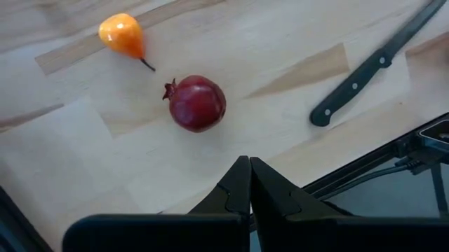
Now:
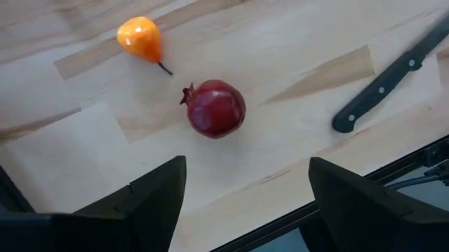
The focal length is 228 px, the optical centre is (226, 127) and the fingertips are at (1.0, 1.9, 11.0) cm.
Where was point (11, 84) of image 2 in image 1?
out of view
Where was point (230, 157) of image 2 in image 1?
[212, 150]
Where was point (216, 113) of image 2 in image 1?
[197, 108]
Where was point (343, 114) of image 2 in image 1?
[319, 109]
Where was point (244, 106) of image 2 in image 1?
[224, 101]
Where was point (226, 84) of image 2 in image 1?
[207, 79]
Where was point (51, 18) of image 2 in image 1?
[31, 14]
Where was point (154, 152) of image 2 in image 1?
[138, 147]
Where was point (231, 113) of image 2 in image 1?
[212, 107]
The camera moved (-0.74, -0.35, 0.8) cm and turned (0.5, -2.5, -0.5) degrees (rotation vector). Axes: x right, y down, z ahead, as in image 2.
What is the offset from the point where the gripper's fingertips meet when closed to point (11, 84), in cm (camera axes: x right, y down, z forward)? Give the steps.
In image 1: out of view, so can't triangulate
Depth by eye ≈ 18.8 cm
Right of the camera ≈ -17.9 cm
Down from the camera ≈ -3.6 cm
Offset = (right, down, depth) - fingertips = (-17.9, -3.6, 18.8) - (1.0, 1.9, 11.0) = (-18.9, -5.5, 7.8) cm
Between the fingers? no
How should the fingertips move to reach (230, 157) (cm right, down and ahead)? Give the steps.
In image 1: (212, 150)
Lens distortion: small
Corrected for the turn = (212, 150) rotated by (-0.5, 2.5, 0.5) degrees = (222, 152)
Parallax in x = 222 - 230 = -8 px, too small to triangulate
Depth by eye ≈ 22.8 cm
Right of the camera = (x - centre x) · depth / focal length = (230 - 226) · 22.8 / 228 = 0.4 cm
Down from the camera = (y - centre y) · depth / focal length = (157 - 127) · 22.8 / 228 = 3.0 cm
Offset = (right, down, depth) - fingertips = (0.4, 3.0, 22.8) - (1.0, 1.9, 11.0) = (-0.6, 1.1, 11.8) cm
Between the fingers? no
